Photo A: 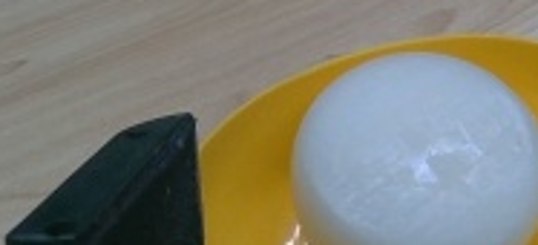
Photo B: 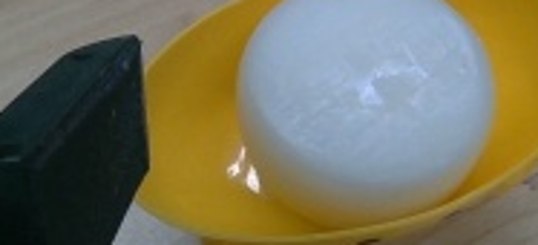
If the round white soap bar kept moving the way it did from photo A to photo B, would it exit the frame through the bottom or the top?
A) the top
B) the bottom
A

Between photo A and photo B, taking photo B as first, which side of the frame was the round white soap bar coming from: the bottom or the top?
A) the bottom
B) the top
B

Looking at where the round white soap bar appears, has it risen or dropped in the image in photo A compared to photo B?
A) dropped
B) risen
A

